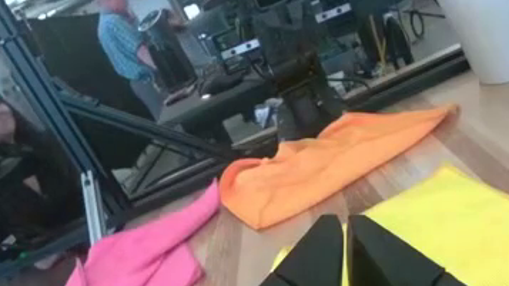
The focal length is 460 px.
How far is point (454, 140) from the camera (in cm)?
54.4
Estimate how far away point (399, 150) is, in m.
0.57
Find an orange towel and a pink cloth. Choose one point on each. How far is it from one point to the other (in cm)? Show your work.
Orange towel: at (273, 187), depth ~ 61.6 cm
Pink cloth: at (140, 271), depth ~ 56.5 cm
Offset in the image plane ~ 18.8 cm
Depth offset = 61.6 - 56.5 = 5.1 cm
Straight-line distance = sqrt(offset in the image plane**2 + depth offset**2) = sqrt(18.8**2 + 5.1**2) = 19.5 cm
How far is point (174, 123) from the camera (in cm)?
113.6
